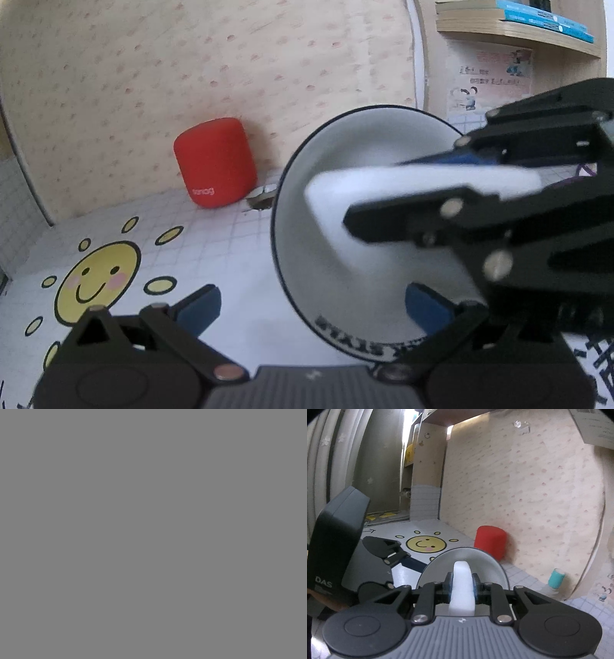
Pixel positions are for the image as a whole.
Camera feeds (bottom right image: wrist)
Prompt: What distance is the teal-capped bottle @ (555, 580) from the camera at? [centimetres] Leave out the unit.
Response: 20

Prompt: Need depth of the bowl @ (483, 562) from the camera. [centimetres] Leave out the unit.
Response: 14

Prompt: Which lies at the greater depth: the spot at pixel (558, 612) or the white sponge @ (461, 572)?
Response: white sponge @ (461, 572)

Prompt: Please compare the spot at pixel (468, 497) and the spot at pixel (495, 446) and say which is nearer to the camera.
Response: spot at pixel (495, 446)

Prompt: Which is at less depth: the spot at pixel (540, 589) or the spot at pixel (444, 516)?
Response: spot at pixel (540, 589)

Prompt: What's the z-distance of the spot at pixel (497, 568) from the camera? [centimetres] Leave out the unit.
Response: 14

